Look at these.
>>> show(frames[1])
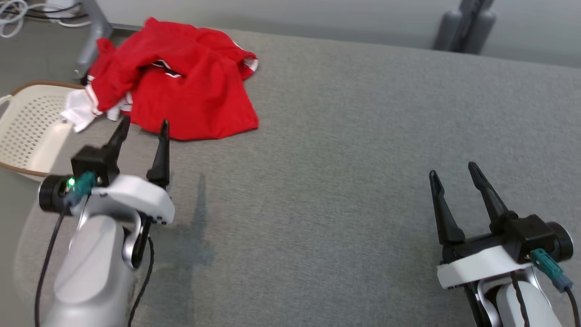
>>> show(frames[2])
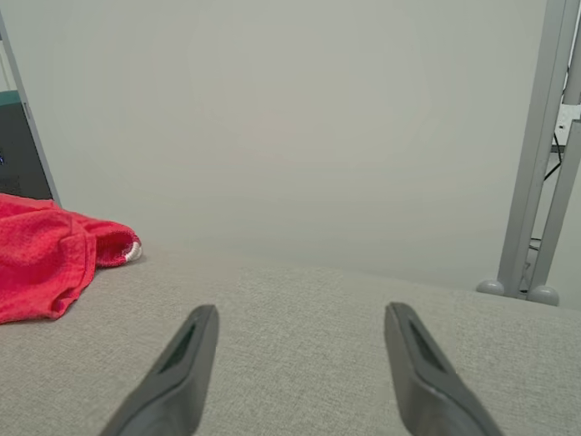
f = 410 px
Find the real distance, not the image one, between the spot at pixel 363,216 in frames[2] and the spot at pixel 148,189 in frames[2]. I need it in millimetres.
approx. 456 millimetres

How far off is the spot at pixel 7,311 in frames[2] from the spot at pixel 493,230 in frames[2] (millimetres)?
approx. 584 millimetres

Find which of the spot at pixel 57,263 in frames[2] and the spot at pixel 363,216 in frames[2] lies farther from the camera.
the spot at pixel 363,216 in frames[2]

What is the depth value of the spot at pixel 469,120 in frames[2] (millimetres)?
approx. 561 millimetres

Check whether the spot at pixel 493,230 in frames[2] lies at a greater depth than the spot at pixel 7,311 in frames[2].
yep

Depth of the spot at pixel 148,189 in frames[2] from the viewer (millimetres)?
approx. 861 millimetres

